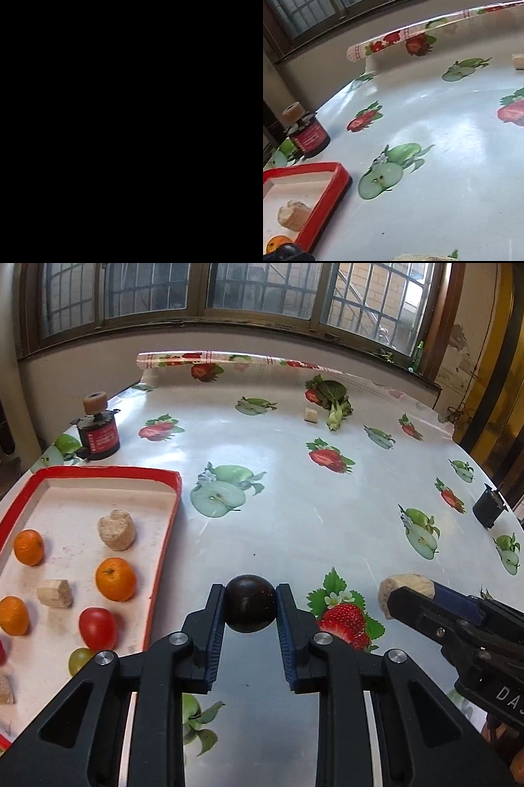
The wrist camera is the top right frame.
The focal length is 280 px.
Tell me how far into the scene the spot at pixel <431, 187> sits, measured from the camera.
Approximately 10.5 inches.
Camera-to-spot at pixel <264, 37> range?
It's about 77.6 inches away.
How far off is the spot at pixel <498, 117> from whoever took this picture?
The depth is 12.3 inches.
